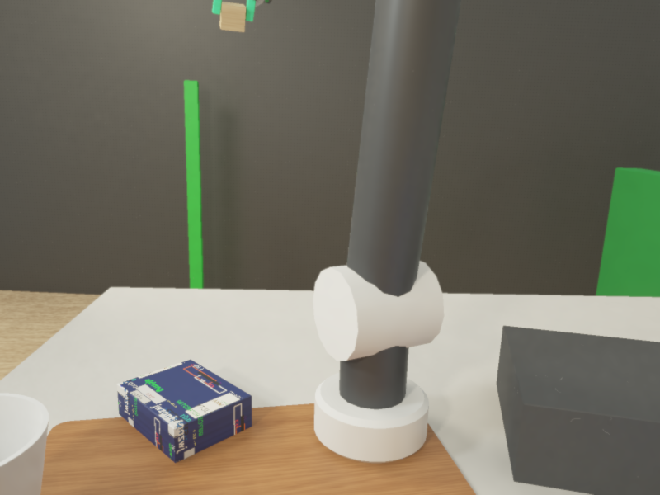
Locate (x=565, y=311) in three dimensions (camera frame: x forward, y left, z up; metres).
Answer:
(0.735, -0.327, -0.089)

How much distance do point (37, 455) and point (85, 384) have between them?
231 millimetres

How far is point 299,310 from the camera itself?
70.4 cm

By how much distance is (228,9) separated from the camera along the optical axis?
62.3 centimetres

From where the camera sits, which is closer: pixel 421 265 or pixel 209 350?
pixel 421 265

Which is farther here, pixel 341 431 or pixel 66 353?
pixel 66 353

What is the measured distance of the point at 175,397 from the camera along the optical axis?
41.5 cm

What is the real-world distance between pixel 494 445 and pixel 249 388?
22.1 cm

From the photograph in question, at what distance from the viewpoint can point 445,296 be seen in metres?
0.782

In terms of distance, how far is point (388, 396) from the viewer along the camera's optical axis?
1.296 ft

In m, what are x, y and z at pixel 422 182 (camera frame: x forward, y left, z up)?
(0.351, -0.062, 0.043)

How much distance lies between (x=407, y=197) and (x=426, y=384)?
238 millimetres

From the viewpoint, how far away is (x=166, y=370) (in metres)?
0.459

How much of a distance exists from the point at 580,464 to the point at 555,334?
14.5 cm

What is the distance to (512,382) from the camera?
41.8 cm

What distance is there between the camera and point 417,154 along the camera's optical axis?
341 mm

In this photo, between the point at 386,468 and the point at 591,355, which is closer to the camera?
the point at 386,468
